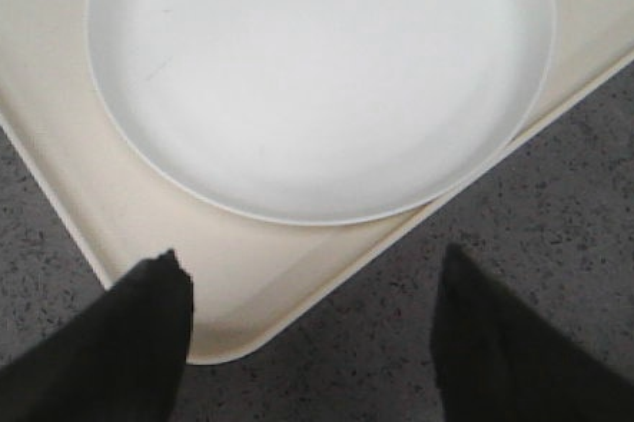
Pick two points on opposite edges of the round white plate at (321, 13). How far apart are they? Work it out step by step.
Real size ~ 18.2 cm
Opposite edges: (88, 31), (553, 31)
Size in pixels = 553 - 88 = 465 px
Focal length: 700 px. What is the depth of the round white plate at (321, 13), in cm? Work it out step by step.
Depth = focal length * real size / size in pixels = 700 * 18.2 / 465 = 27.4 cm
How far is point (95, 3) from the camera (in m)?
0.282
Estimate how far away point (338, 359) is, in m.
0.243
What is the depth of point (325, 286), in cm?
24.6
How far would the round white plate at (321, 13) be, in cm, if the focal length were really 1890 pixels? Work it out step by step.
Depth = focal length * real size / size in pixels = 1890 * 18.2 / 465 = 74.0 cm
